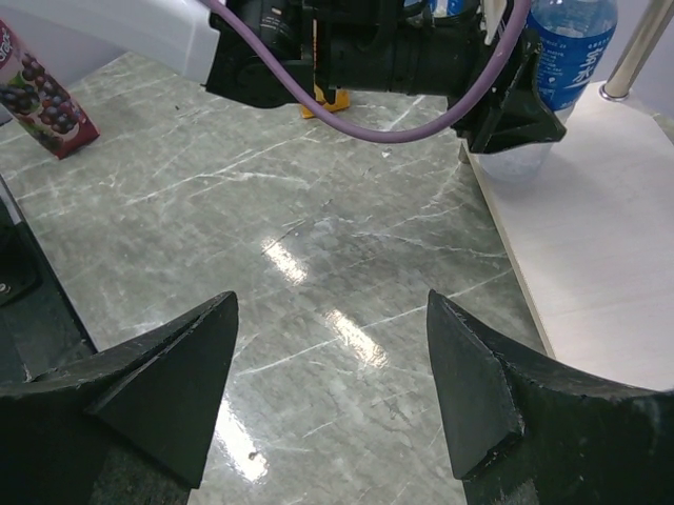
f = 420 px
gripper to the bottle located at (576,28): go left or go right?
Hmm, right.
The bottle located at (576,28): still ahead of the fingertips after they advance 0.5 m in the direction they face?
no
